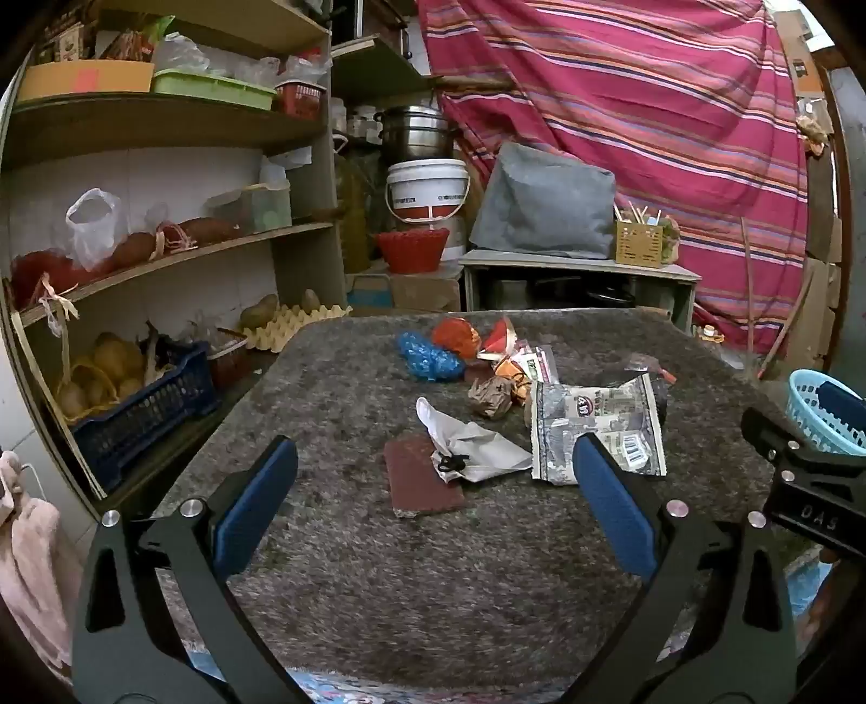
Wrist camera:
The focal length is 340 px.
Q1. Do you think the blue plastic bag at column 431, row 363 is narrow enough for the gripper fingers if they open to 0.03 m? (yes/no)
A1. no

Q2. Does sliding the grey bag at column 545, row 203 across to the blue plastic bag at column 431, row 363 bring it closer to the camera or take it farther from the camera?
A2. closer

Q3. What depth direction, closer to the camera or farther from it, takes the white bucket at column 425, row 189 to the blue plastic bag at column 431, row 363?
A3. closer

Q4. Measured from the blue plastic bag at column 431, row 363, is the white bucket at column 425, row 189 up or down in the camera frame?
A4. up

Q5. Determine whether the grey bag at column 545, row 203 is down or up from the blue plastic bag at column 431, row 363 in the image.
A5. up

